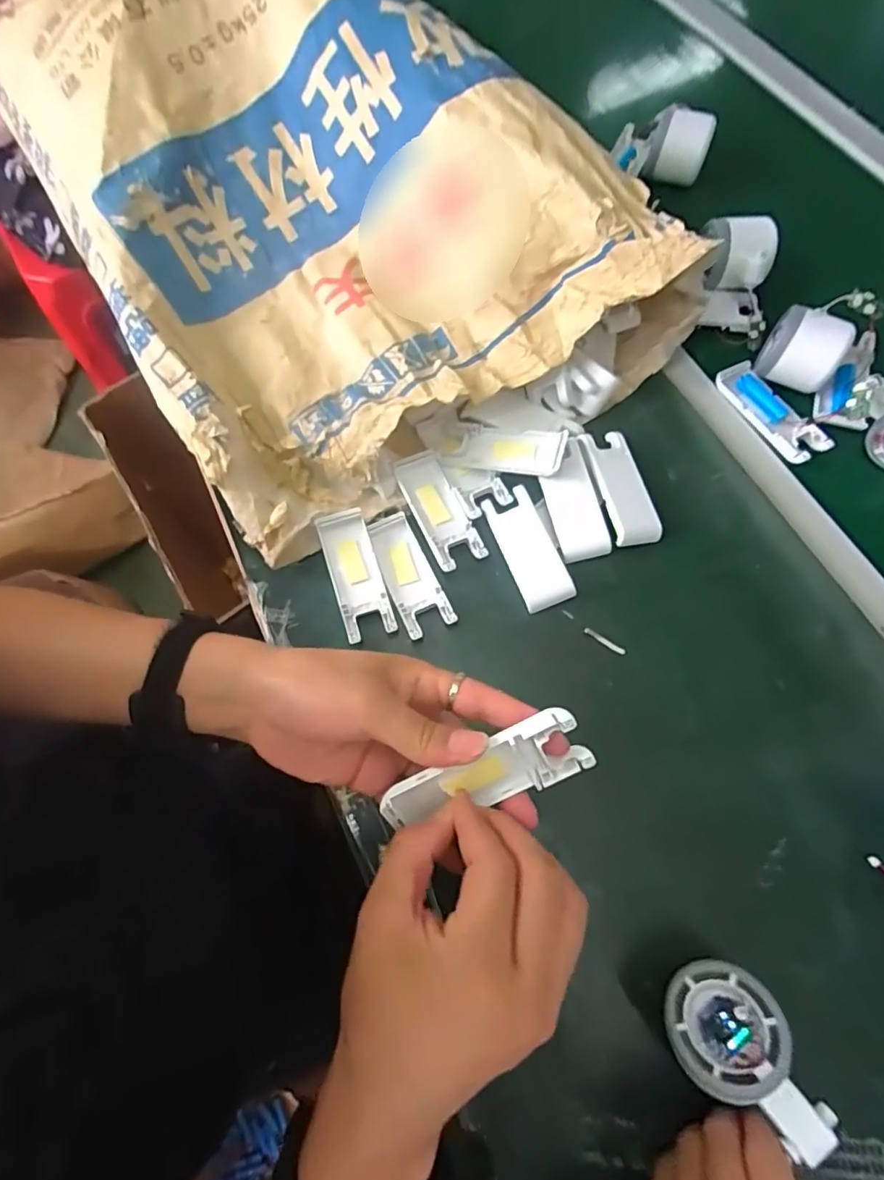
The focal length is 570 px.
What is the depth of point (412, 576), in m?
0.443
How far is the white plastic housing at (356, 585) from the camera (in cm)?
44.0
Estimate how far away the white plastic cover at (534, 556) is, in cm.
44.6
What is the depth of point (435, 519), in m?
0.455
